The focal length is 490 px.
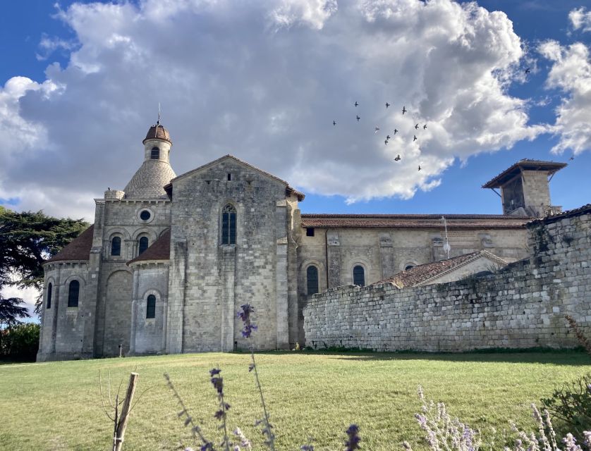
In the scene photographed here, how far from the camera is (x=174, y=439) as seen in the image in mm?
8312

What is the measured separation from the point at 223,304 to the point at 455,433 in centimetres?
2398

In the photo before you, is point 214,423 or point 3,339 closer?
point 214,423

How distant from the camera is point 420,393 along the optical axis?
566cm

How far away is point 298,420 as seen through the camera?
843cm

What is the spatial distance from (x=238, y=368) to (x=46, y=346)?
22.2 metres

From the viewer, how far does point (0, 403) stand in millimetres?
12609

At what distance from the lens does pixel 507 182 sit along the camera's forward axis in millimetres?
48562

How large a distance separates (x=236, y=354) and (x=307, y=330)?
392cm

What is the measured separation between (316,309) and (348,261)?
29.4 ft

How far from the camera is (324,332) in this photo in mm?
24281

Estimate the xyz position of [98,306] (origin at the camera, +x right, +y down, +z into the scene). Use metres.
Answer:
(-13.18, 5.40, 32.62)

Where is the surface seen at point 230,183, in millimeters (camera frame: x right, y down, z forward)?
(-4105, -2641, 30703)

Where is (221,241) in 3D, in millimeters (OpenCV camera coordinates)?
(-4561, 973, 29906)

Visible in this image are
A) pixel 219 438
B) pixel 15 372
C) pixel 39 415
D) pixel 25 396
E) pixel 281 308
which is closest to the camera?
pixel 219 438

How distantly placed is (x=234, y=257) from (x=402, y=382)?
20.4m

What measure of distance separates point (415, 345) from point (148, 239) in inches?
874

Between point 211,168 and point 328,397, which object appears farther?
point 211,168

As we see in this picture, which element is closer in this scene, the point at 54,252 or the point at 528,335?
the point at 528,335

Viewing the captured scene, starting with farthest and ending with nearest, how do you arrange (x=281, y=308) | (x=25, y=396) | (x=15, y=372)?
(x=281, y=308)
(x=15, y=372)
(x=25, y=396)

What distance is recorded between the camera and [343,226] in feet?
109

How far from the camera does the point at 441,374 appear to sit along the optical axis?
1068 centimetres

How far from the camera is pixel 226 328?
2834 centimetres
